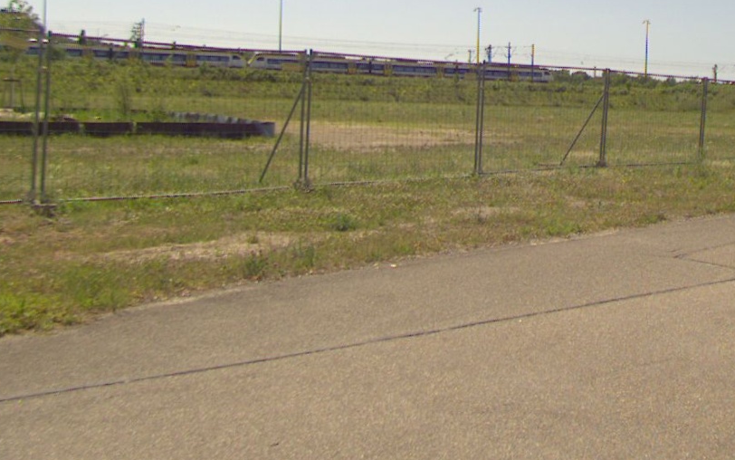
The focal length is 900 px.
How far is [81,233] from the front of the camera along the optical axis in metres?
9.37

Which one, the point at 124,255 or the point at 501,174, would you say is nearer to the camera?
the point at 124,255

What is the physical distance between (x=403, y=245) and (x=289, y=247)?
987 mm

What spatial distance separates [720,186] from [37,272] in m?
9.76

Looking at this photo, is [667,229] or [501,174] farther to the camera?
[501,174]

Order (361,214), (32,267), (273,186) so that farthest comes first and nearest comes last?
(273,186) → (361,214) → (32,267)

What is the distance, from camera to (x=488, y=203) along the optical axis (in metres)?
11.5

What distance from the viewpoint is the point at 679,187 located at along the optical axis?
41.8 ft

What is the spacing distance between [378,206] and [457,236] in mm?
2328

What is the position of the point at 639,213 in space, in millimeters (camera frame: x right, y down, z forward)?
(3220, -166, 10375)

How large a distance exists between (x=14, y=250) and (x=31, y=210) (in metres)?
2.31

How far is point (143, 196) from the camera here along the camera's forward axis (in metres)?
12.1

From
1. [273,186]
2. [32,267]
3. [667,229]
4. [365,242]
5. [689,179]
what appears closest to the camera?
[32,267]

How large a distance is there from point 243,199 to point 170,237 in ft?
6.96

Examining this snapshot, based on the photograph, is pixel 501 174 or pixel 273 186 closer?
pixel 273 186

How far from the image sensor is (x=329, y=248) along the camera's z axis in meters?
8.03

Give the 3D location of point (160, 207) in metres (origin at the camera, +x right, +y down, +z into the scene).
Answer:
(-2.35, -0.27, 10.89)

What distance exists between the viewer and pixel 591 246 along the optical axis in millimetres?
8342

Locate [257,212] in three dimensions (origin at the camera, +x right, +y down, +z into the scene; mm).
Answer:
(-1242, -211, 10762)

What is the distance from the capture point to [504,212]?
32.8 feet

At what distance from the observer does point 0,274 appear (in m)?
7.01

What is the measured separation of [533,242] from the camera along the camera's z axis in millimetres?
8602

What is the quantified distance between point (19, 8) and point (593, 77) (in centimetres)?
3447
